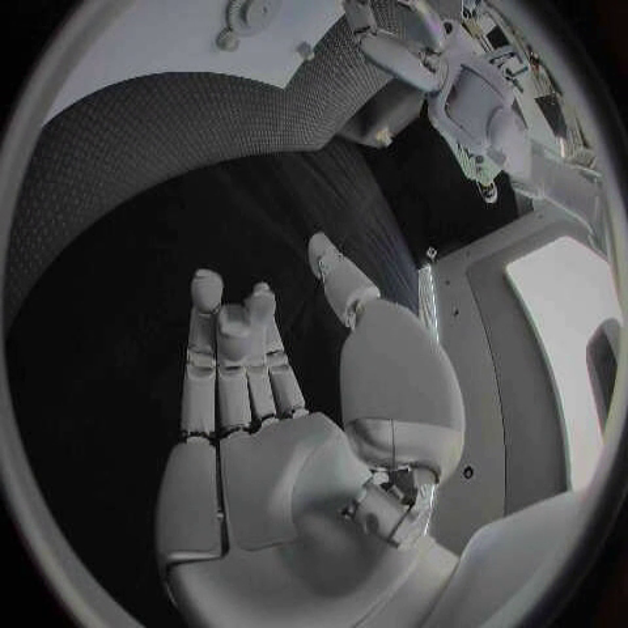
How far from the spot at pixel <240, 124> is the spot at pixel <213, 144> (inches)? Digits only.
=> 2.2
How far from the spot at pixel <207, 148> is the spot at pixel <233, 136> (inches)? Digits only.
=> 2.2
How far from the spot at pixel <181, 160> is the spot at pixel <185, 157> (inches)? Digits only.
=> 0.3
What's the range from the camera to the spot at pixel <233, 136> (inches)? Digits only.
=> 9.9
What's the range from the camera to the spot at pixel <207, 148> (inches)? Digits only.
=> 8.9
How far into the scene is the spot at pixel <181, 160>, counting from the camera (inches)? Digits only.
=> 7.8
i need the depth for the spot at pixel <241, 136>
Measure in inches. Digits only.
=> 10.6
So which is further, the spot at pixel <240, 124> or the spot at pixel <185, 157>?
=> spot at pixel <240, 124>
